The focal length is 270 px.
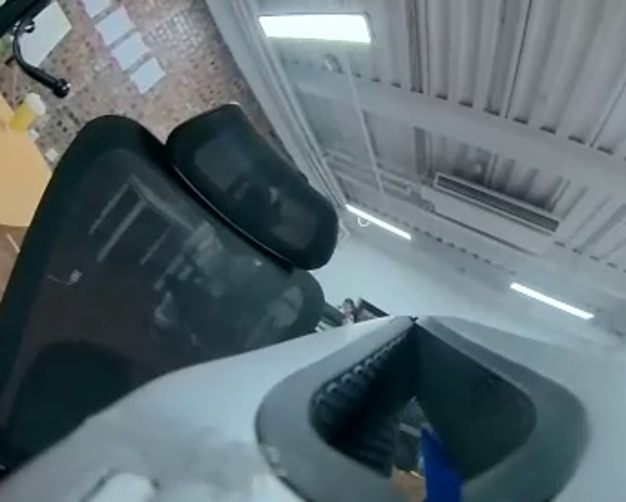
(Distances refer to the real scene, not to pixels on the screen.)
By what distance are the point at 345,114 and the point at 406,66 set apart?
1074mm

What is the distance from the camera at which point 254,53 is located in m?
2.62

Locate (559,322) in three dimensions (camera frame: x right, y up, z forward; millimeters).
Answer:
(3382, -1298, 3036)

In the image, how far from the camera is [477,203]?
7.542 feet

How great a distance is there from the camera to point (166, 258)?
411mm

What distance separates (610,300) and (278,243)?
429.6cm

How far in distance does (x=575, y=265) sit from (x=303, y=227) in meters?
3.48

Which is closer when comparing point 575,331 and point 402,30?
point 402,30

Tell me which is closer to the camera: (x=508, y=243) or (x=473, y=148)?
(x=473, y=148)

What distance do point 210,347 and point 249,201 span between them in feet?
0.79

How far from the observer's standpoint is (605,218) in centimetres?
166.2

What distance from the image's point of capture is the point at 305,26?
5.087 ft

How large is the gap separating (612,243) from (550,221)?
0.97 meters

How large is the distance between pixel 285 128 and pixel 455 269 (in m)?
3.26

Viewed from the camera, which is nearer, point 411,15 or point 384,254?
point 411,15

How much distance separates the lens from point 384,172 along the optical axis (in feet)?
10.63

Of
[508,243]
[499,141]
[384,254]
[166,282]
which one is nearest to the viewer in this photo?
[166,282]

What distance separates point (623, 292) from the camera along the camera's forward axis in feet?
6.37

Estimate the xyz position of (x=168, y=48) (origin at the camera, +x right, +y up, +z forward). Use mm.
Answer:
(-1515, 1755, 2192)

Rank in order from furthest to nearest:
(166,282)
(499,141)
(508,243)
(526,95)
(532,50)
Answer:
(508,243) > (499,141) > (526,95) > (532,50) > (166,282)

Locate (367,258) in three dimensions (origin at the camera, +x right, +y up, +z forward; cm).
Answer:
(89.8, -14.1, 465.6)

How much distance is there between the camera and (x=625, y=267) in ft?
6.31

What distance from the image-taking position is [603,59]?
735 millimetres
